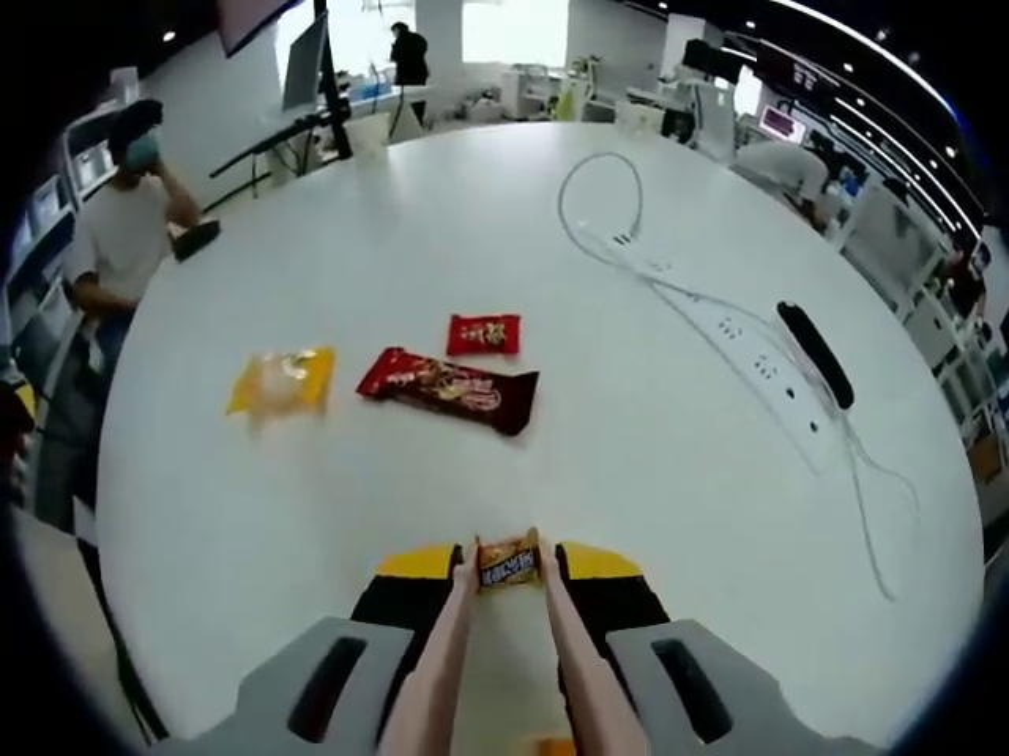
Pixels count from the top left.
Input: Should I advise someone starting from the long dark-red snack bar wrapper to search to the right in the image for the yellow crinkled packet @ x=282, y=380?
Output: no
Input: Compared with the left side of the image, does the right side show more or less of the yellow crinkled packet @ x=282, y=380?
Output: less
